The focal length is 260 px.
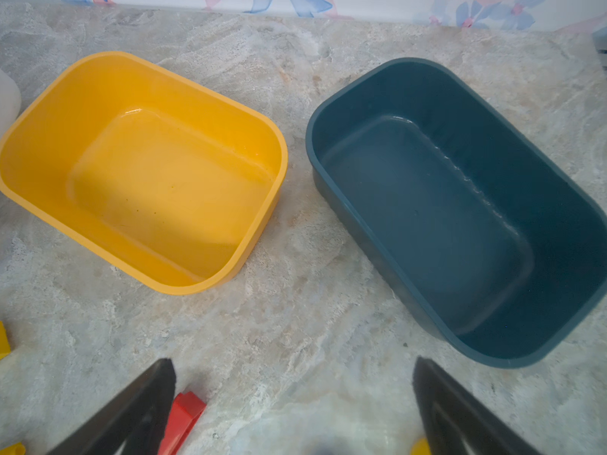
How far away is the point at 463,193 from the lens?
0.908ft

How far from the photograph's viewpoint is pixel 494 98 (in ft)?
1.06

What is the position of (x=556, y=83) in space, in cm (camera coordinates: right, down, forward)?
(31.7, -16.9, 33.2)

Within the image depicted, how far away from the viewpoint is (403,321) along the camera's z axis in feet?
0.79

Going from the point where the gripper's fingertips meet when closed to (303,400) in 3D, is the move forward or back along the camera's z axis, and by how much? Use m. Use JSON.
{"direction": "forward", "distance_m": 0.128}

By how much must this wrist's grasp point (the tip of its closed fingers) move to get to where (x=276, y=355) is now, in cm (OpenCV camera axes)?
(-2.1, 5.8, 13.8)

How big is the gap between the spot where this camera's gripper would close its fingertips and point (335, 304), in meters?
0.16

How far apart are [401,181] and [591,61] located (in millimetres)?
313

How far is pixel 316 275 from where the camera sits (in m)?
0.25

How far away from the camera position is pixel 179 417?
19.0 centimetres

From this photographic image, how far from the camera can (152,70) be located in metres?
0.25

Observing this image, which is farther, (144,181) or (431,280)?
(144,181)

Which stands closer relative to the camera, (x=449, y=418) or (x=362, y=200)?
(x=449, y=418)

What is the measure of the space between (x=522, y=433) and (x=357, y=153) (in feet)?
0.91

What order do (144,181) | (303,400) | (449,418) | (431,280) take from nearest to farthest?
(449,418), (303,400), (431,280), (144,181)

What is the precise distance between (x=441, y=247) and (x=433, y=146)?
0.355 feet

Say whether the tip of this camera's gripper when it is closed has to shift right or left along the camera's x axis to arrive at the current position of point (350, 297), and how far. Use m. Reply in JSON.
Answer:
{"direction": "right", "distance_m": 0.048}

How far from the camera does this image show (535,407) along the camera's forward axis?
0.23m

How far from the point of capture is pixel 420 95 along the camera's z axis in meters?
0.27

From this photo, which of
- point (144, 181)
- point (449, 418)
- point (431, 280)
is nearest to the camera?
point (449, 418)

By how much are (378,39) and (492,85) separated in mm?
155

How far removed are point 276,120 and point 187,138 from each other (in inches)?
4.15

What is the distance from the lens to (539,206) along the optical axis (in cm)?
23.9

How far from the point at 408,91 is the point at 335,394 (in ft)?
0.94

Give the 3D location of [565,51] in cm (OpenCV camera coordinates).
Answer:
(34.3, -21.5, 34.7)

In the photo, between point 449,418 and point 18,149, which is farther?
point 18,149

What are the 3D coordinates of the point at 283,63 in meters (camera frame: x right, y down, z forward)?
(-0.027, -0.201, 0.335)
